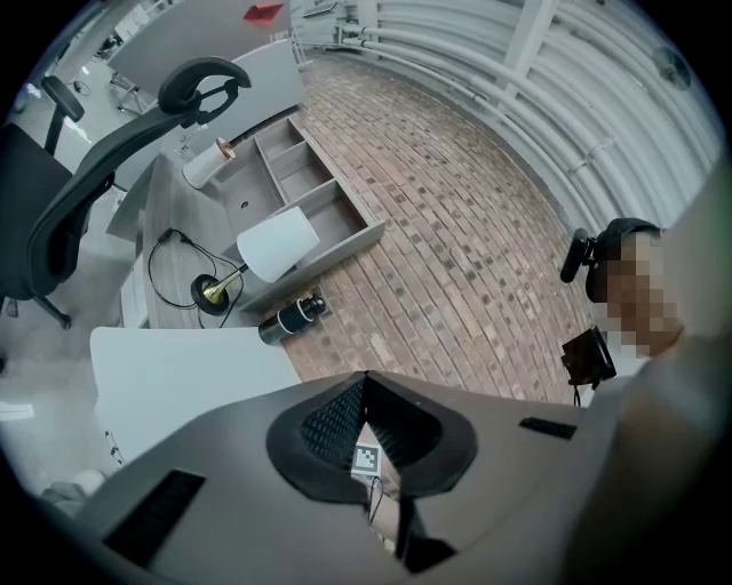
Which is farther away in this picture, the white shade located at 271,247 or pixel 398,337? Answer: Pixel 398,337.
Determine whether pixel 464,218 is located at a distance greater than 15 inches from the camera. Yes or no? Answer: Yes.
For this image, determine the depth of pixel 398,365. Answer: Approximately 24.0 inches.
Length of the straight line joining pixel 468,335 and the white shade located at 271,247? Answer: Approximately 28.7 inches.
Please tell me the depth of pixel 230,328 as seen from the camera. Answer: Approximately 16.8 inches.
